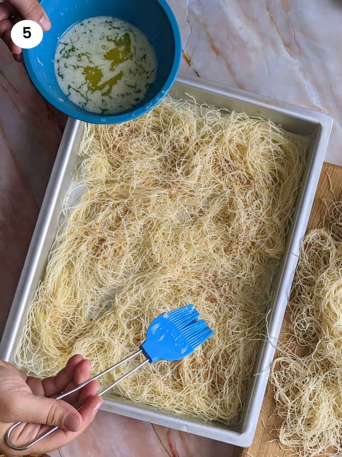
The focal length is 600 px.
**The metal brush handle: how wide (millimetres)? A rough figure will do. Tell me briefly.**
roughly 17 mm

**Would a 50 mm slot accommodate the melted butter in bowl widthwise? Yes or no?**
No

**Need the blue silicone pastry brush's length. (Unit: millimetres) A rough figure will do. Tell me briefly.**
About 229 mm.

**Tell me how far into the scene the metal brush handle sits, measured from the camera. (Unit: millimetres) A rough figure will do. Tell me briefly.**
Approximately 535 mm.

